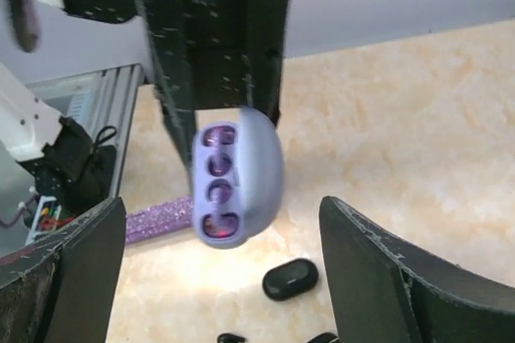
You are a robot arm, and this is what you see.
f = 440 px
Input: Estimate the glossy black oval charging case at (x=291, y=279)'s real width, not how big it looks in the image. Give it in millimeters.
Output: Approx. 37 mm
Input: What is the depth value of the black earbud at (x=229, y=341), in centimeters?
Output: Approx. 47.6 cm
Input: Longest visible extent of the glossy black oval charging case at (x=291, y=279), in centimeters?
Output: Approx. 6.7 cm
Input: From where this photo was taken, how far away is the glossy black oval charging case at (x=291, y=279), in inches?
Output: Approx. 19.4 in
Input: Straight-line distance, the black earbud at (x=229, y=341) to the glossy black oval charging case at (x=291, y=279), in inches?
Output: Approx. 3.8 in
